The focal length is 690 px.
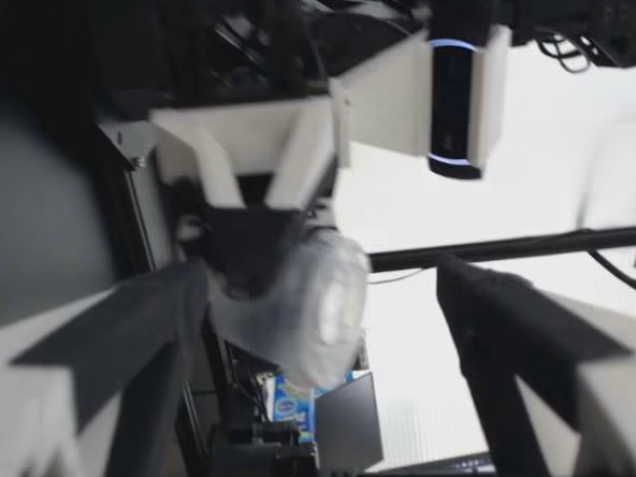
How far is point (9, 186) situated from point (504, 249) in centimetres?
57.2

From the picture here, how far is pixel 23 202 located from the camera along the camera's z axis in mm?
435

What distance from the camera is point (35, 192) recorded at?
45.3 cm

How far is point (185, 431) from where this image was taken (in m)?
0.696

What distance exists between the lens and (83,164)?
1.739 ft

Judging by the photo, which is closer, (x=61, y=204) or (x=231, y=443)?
(x=61, y=204)

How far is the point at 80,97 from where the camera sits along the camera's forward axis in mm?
526

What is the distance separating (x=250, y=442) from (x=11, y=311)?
16.51 inches

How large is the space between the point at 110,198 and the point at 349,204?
1.127 ft

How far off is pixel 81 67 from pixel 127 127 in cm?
6.3

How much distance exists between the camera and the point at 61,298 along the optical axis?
474 millimetres

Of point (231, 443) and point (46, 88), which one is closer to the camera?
point (46, 88)

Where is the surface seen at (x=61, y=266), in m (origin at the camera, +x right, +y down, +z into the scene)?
(-0.177, 0.020, 0.479)

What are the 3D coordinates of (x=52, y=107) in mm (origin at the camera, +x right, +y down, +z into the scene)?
(-187, -92, 488)

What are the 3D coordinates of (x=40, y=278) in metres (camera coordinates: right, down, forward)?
(-0.179, 0.026, 0.446)

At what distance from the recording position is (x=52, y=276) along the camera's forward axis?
0.462 metres

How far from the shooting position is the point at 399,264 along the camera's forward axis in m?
0.822

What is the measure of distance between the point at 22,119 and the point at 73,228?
91 millimetres

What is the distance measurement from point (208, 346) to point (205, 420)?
0.095m

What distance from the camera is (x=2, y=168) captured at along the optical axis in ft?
1.361
